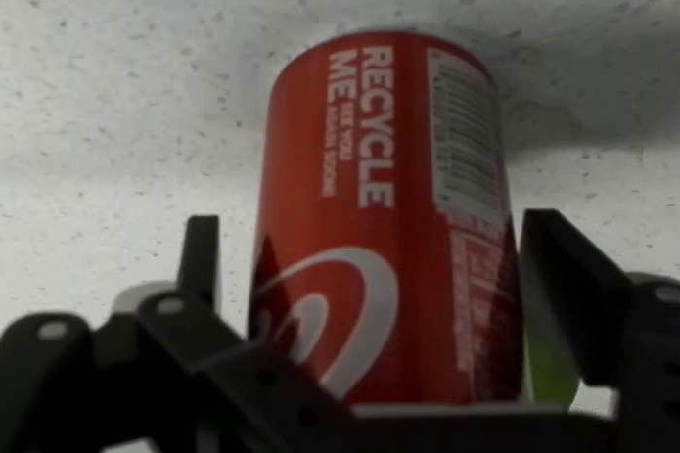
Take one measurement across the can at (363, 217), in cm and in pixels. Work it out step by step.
True span ≈ 5.1 cm
Edges: (258, 217), (510, 217)
Span in the image = 510 - 258 = 252 px
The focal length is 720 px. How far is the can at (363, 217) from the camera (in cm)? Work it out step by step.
Distance = focal length × true span / span in the image = 720 × 5.1 / 252 = 14.6 cm
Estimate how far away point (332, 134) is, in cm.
14.9
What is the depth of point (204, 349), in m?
0.105
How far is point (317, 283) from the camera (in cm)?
13.3
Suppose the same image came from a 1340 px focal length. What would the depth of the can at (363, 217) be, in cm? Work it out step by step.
Distance = focal length × true span / span in the image = 1340 × 5.1 / 252 = 27.1 cm
